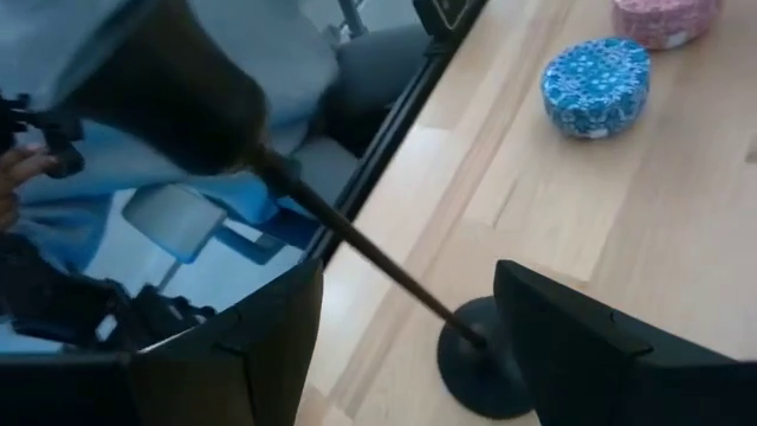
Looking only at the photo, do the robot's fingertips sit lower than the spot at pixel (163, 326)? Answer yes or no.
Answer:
no
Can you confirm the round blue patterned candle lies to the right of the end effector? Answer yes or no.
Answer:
yes
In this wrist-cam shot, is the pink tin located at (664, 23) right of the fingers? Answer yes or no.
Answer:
yes
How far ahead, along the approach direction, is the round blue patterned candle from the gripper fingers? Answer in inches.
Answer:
6in
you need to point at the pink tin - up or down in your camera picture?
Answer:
up
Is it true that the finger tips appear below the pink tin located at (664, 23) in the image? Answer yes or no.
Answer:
yes
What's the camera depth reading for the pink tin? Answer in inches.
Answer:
10in
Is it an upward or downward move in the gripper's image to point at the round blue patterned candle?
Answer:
up
